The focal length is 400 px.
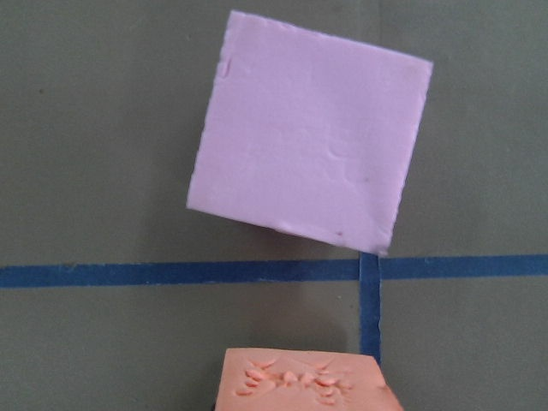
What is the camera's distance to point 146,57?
0.564 feet

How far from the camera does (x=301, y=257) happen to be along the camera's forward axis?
17.8 centimetres

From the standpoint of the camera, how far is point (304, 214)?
118 millimetres

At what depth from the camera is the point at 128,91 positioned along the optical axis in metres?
0.172

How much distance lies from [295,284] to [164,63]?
0.369 feet

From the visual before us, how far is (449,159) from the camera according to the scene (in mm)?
179

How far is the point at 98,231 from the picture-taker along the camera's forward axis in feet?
0.571

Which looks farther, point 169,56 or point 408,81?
point 169,56

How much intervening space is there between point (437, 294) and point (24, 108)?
20.0 cm

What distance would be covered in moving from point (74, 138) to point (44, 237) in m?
0.045

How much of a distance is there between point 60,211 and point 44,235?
0.013 metres

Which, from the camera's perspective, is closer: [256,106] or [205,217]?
[256,106]

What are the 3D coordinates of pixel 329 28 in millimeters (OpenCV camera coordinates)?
(24, -78, 174)

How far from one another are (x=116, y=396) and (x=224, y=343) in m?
0.054

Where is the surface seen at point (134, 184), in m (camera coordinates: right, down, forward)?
(-0.061, -0.010, 0.174)

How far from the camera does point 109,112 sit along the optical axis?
172mm

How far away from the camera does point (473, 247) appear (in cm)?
18.1

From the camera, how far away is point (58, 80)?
171mm

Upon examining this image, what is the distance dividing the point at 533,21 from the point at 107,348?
24.0 centimetres

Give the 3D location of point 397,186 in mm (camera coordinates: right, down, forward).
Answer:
(37, -6, 119)

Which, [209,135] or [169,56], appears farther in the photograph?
[169,56]
